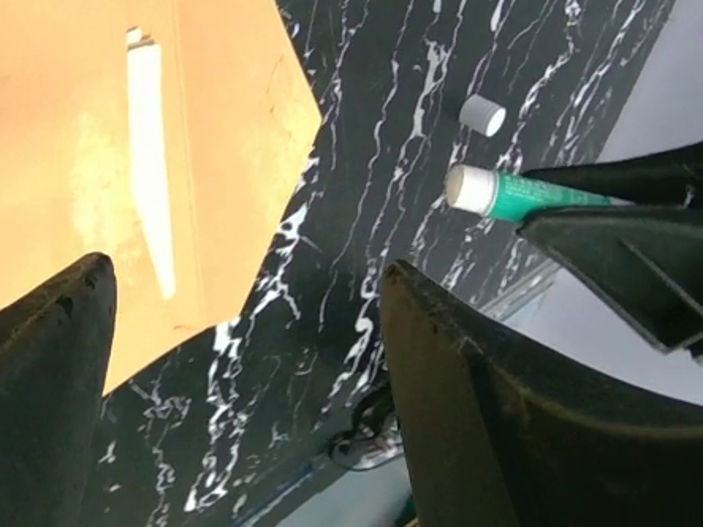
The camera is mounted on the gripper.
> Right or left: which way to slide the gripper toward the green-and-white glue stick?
Right.
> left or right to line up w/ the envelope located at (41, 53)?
Left.
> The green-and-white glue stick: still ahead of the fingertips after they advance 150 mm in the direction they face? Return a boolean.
False
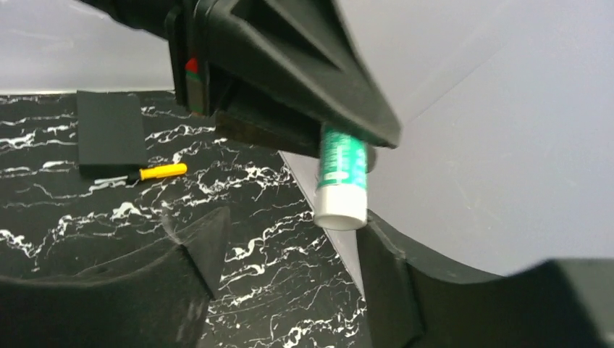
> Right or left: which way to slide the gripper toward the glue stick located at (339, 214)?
Right.
